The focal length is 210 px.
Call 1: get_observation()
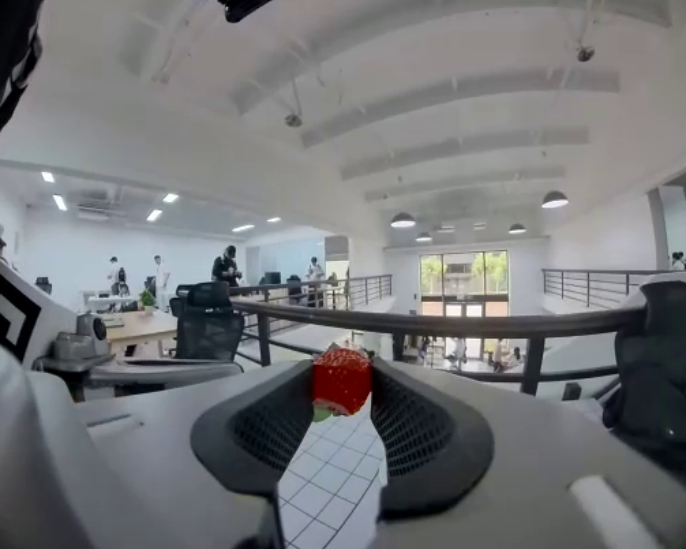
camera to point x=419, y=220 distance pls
20 feet
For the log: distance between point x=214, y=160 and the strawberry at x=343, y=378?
11 feet
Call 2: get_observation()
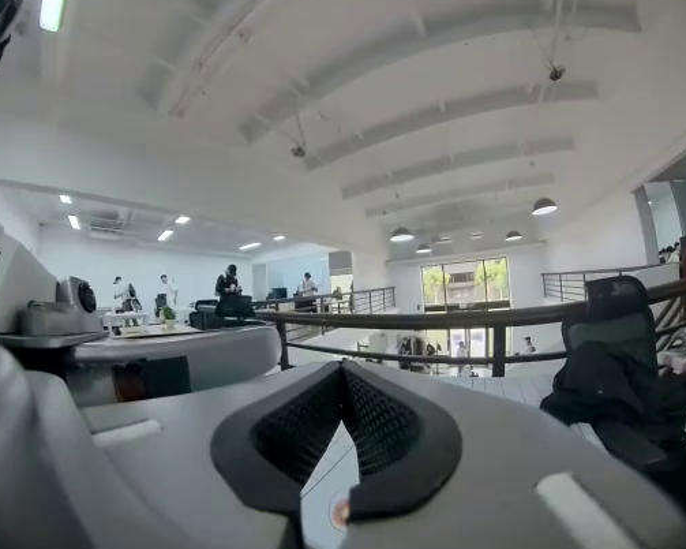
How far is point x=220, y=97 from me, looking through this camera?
6 feet
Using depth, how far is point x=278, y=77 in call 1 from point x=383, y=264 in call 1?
19 feet
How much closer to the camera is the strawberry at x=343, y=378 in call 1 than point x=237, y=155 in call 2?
9 feet
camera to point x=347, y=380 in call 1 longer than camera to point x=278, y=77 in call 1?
no
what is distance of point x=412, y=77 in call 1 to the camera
6 feet
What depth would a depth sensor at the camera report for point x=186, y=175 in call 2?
7 feet
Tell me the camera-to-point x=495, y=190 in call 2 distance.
14 feet
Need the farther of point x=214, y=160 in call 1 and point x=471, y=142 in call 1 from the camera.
point x=471, y=142 in call 1
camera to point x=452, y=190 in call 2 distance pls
16 feet
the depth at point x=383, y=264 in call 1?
23 feet
